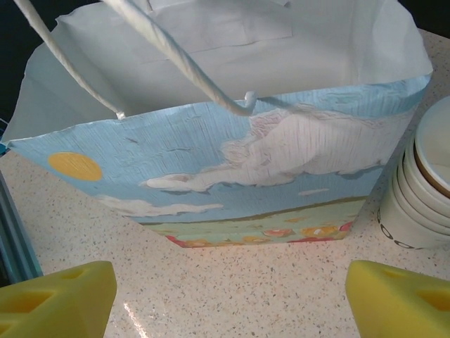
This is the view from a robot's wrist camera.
### Would a person facing the camera need to reach to their right to get the white cup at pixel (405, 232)?
no

### In a left-right flipped copy of this image, is the white cup to the left or right of the gripper?
left

